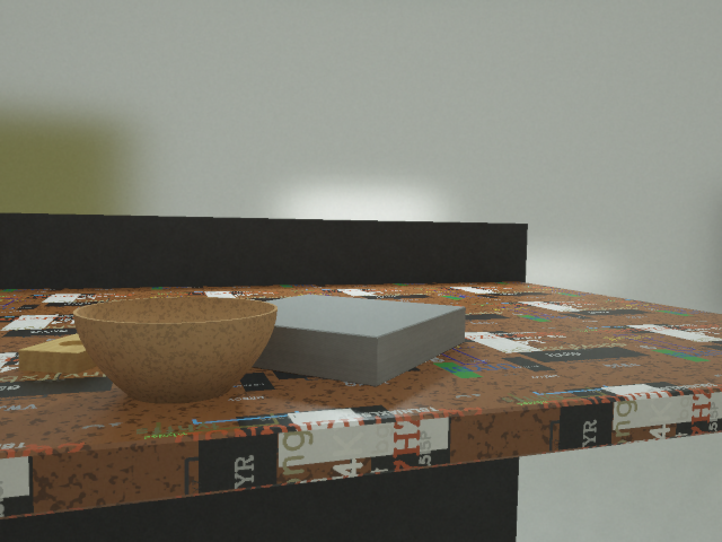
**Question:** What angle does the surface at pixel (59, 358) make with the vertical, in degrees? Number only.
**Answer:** 1

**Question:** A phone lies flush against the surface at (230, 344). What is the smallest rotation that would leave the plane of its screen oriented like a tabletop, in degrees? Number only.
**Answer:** 70

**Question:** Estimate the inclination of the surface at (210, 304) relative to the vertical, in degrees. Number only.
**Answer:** 8

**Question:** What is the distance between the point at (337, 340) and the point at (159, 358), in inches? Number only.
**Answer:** 4.7

